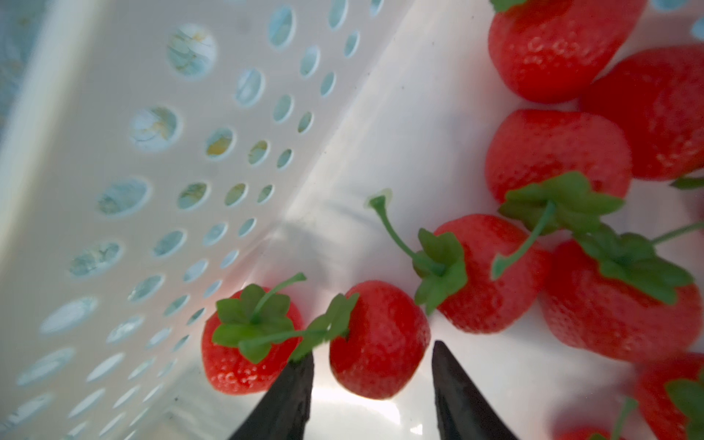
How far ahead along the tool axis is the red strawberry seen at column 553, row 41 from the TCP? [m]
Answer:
0.024 m.
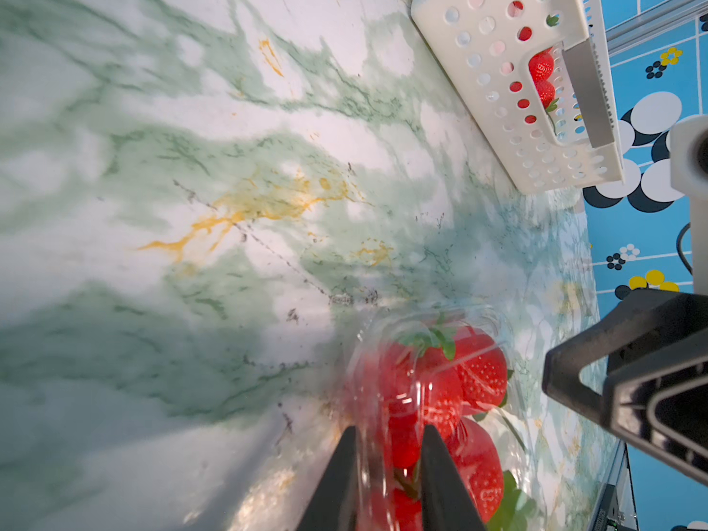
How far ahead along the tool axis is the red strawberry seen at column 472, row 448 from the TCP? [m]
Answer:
0.019 m.
